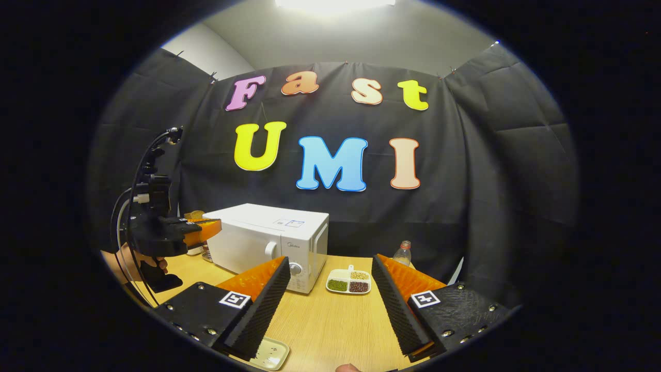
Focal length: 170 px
How far is the surface at <238, 204> from me, looking through this camera?
Options: 125.8 cm | 86.4 cm | 183.1 cm | 59.4 cm
-> 86.4 cm
Quick one: the surface at <300, 157> nearer the lens than the surface at <323, 252>?
Options: Yes | No
-> No
Estimate the extra distance from the camera to the surface at <426, 97> compared with the surface at <261, 249>.
Options: 65.3 cm | 32.9 cm
-> 32.9 cm
Along the viewing direction, how far away is the surface at <259, 148>?
Options: 56.1 cm | 83.7 cm
-> 83.7 cm
For this image, determine the depth of the surface at <400, 204>.
Options: 151.6 cm | 299.9 cm | 76.6 cm | 593.4 cm
-> 76.6 cm
In three-dimensional space, how far apart are the surface at <238, 204> and the surface at <300, 157>?
Options: 23.8 cm | 11.7 cm | 5.7 cm | 48.6 cm
-> 48.6 cm
